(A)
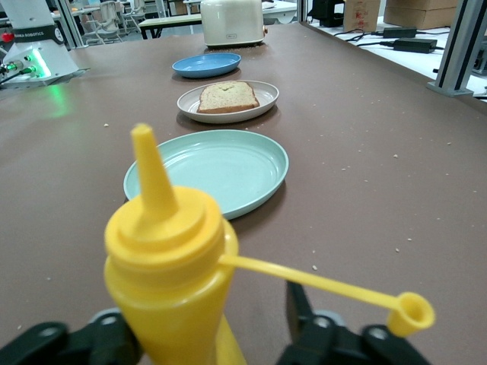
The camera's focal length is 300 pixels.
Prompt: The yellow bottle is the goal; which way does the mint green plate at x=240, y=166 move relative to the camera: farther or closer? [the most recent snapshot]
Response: Closer

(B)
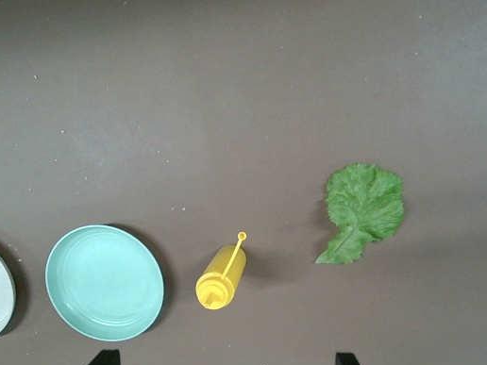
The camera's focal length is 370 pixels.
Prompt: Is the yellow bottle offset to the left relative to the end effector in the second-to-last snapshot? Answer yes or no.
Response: Yes

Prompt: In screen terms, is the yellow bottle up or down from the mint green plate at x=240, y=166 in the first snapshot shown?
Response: Down

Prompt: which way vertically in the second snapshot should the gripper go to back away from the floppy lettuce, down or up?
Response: Down

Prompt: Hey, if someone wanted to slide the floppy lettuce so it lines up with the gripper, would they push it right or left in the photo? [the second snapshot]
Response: Left

